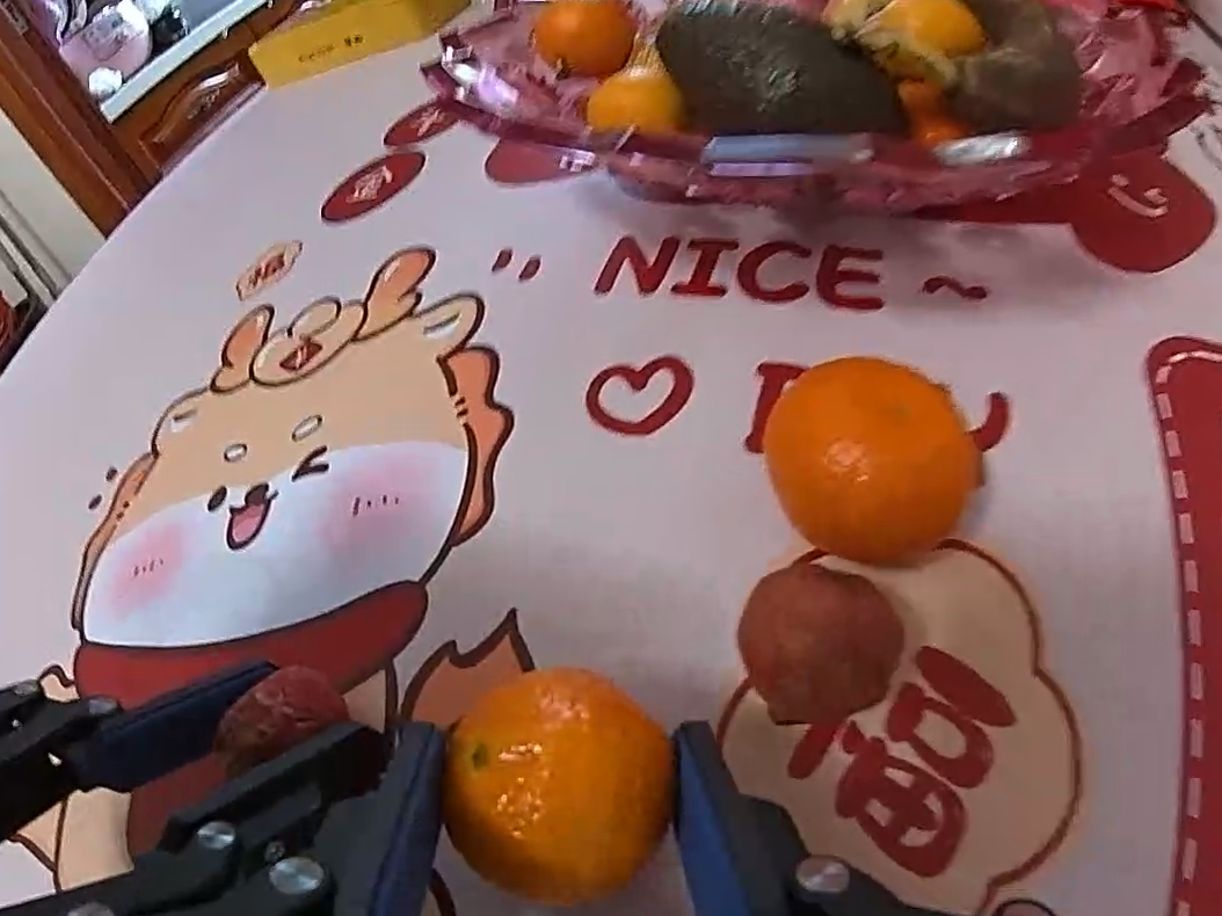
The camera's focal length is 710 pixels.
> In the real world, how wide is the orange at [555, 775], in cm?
about 3.7 centimetres
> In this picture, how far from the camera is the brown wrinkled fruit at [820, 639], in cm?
about 12.0 centimetres
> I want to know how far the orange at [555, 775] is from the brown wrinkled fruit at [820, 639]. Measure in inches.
about 2.1 inches
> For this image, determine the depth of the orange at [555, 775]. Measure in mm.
about 104 millimetres
